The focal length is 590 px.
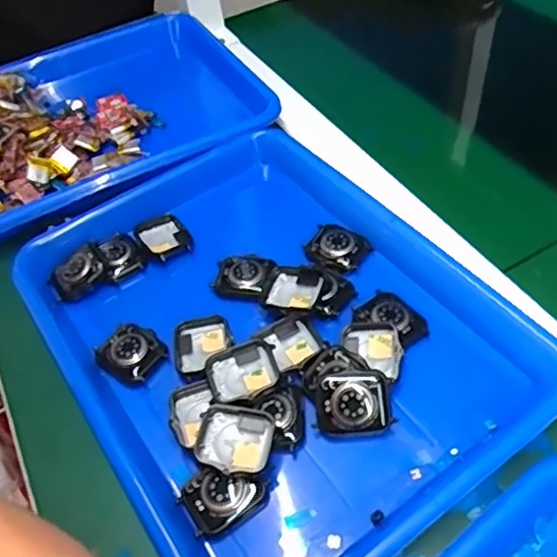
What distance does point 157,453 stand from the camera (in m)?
0.35

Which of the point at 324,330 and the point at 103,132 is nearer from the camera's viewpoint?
the point at 324,330

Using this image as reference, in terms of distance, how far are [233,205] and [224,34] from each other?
0.25 meters

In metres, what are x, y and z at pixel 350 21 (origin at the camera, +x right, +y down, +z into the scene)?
(0.102, -0.362, 0.825)

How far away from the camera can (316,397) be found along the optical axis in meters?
0.34

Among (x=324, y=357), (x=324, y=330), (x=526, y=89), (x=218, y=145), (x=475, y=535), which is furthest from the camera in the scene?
(x=526, y=89)

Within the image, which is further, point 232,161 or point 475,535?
point 232,161

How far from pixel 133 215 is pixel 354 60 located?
54.5 cm

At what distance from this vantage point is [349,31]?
84.1 centimetres

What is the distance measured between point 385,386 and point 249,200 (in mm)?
267

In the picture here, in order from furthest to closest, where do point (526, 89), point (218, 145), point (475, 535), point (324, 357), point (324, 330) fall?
point (526, 89)
point (218, 145)
point (324, 330)
point (324, 357)
point (475, 535)

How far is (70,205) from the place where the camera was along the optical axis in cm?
48.1

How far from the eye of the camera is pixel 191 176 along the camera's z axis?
0.50m

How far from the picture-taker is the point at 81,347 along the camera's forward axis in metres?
0.41

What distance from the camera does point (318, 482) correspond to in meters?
0.33

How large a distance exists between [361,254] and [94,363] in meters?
0.20

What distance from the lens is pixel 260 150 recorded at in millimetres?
517

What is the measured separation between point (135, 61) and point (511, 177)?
863mm

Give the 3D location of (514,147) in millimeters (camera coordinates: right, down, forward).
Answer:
(479, -267, 1194)

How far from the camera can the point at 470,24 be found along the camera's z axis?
2.755 feet

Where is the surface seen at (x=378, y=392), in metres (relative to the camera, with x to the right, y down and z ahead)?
(0.058, 0.066, 0.342)

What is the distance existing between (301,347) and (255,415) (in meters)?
0.06

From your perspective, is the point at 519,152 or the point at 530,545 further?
the point at 519,152
